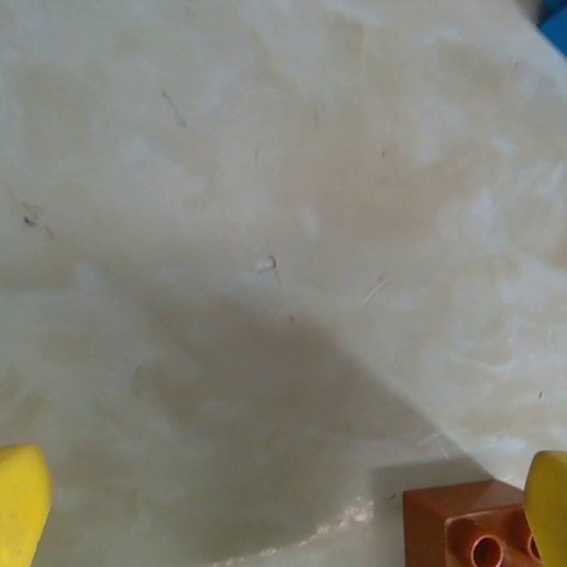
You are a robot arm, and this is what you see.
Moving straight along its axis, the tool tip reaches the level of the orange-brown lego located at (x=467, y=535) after 1 cm.
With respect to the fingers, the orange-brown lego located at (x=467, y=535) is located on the right.
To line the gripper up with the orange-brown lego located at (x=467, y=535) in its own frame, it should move 4 cm to the right and 3 cm down.
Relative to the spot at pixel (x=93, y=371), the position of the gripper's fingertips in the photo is lower.
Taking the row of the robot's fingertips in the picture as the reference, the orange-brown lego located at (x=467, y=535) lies below it.
